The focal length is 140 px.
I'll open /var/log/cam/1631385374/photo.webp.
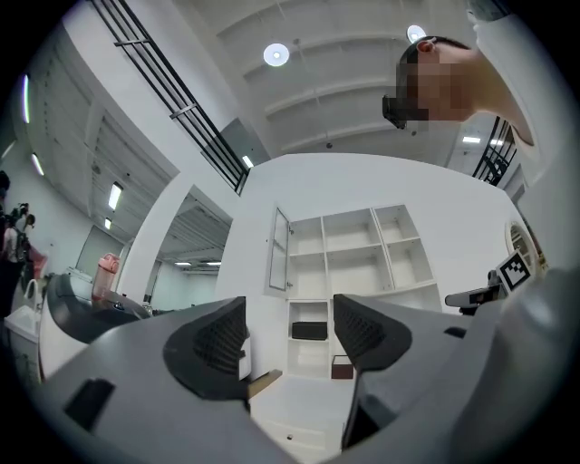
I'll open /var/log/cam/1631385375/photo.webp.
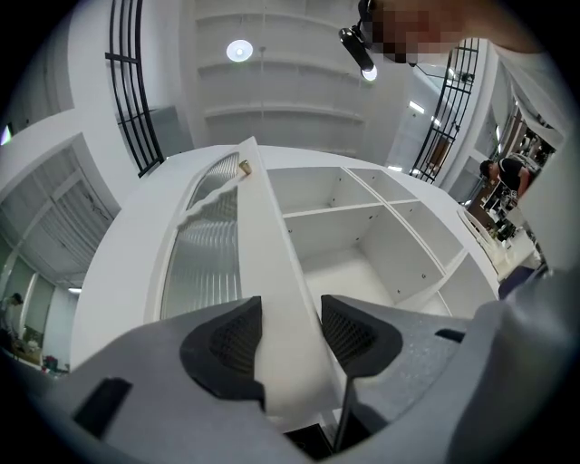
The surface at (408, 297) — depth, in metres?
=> 0.36 m
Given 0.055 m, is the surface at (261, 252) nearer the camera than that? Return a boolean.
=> false
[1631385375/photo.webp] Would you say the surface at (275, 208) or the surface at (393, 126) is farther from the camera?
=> the surface at (393, 126)
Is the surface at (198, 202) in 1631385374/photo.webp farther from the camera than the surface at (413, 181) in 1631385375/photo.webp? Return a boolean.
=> true
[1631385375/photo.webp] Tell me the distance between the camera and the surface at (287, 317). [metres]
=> 0.09 m
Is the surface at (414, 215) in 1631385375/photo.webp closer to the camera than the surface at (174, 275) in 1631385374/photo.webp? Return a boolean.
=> true
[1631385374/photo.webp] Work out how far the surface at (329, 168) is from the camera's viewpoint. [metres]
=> 1.78 m
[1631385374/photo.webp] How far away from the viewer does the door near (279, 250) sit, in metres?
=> 0.90 m
